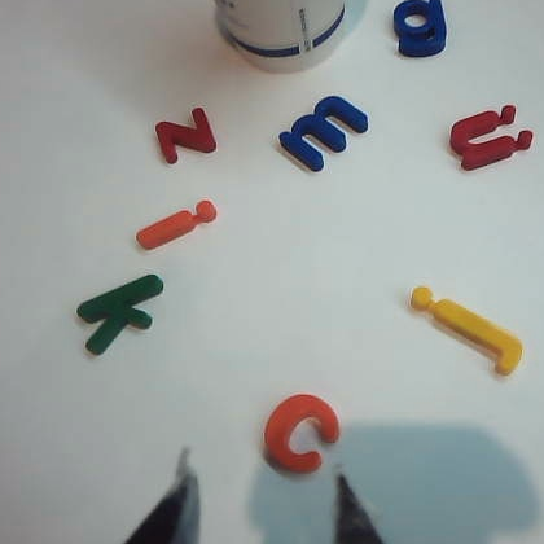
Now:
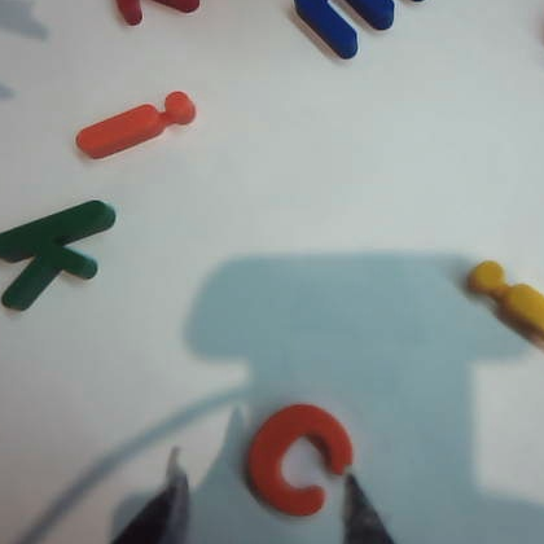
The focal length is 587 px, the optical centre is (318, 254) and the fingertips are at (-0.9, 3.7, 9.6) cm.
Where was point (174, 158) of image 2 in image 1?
[203, 244]
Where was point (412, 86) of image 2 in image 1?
[362, 184]
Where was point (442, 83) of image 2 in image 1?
[382, 181]
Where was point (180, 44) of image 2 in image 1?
[204, 173]
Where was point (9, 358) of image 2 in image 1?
[91, 387]
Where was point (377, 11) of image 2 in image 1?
[335, 140]
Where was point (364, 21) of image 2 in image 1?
[327, 147]
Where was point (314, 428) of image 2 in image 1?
[310, 411]
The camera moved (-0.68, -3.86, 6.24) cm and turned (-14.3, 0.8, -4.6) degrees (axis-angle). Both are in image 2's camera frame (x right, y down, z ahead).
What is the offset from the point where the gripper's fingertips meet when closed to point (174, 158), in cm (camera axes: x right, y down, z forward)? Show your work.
Match in image 1: (203, 244)
Lens distortion: small
With the camera's turn undone = (203, 244) rotated by (14.3, -0.8, 4.6) degrees = (197, 83)
Shift in y = 83 - 158 = -75 px
Pixels from centre = 83 - 254 = -171 px
Depth = (focal length * move down - pixels from centre * move ahead) / shift = (587 * (-3.86) - (-171) * 6.24) / (-75) = (-2265.82 - (-1067.04)) / (-75) = -1198.78 / (-75) = 16.0 cm
Right of the camera = (x - centre x) * depth / focal length = (174 - 318) * 16.0 / 587 = -3.9 cm
Down from the camera = (y - centre y) * depth / focal length = (158 - 254) * 16.0 / 587 = -2.6 cm
From the fingertips = (right, down, depth) - fingertips = (-3.9, -2.6, 16.0) - (-0.9, 3.7, 9.6) = (-3.0, -6.3, 6.4) cm
Would the fingertips close on that exact spot? no
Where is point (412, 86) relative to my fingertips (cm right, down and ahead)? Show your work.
Match in image 1: (362, 184)
Lens distortion: small
With the camera's turn undone = (362, 184) rotated by (14.3, -0.8, 4.6) degrees = (368, 32)
Shift in y = 32 - 86 = -54 px
Pixels from centre = 32 - 254 = -222 px
Depth = (focal length * move down - pixels from centre * move ahead) / shift = (587 * (-3.86) - (-222) * 6.24) / (-54) = (-2265.82 - (-1385.28)) / (-54) = -880.54 / (-54) = 16.3 cm
Right of the camera = (x - centre x) * depth / focal length = (412 - 318) * 16.3 / 587 = 2.6 cm
Down from the camera = (y - centre y) * depth / focal length = (86 - 254) * 16.3 / 587 = -4.7 cm
From the fingertips = (right, down, depth) - fingertips = (2.6, -4.7, 16.3) - (-0.9, 3.7, 9.6) = (3.5, -8.4, 6.7) cm
Would the fingertips close on that exact spot? no
